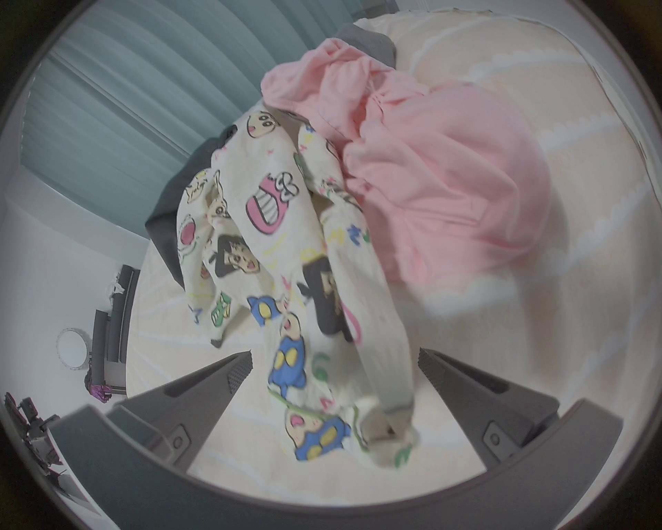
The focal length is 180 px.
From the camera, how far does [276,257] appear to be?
11.3cm

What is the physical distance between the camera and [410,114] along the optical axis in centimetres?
9.0

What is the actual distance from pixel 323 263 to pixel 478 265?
0.094 metres

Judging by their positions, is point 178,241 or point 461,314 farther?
point 178,241

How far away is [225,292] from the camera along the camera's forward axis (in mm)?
151

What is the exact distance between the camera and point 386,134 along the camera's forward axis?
0.326 feet

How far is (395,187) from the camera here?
10.6 cm

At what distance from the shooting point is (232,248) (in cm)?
15.2

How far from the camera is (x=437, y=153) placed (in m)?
0.083

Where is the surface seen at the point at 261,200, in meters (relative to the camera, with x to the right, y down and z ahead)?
(-0.052, -0.048, 0.125)

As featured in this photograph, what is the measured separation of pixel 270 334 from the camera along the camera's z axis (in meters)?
0.144

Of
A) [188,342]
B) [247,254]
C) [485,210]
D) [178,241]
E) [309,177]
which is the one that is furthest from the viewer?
[188,342]

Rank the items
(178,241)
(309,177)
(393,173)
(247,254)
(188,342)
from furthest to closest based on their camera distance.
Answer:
(188,342)
(178,241)
(247,254)
(309,177)
(393,173)

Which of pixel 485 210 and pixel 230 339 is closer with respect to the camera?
pixel 485 210

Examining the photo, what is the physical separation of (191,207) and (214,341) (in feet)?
0.575

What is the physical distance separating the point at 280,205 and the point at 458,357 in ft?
0.487

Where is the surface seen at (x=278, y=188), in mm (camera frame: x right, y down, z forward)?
(-38, -55, 120)

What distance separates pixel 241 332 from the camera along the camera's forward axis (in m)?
0.171

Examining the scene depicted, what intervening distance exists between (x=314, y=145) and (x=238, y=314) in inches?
7.33

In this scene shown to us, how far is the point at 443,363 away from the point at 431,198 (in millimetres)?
90

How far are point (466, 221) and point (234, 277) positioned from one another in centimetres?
18.3

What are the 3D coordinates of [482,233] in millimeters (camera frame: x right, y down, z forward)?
(91, -18, 86)

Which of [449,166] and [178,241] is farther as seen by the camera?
[178,241]
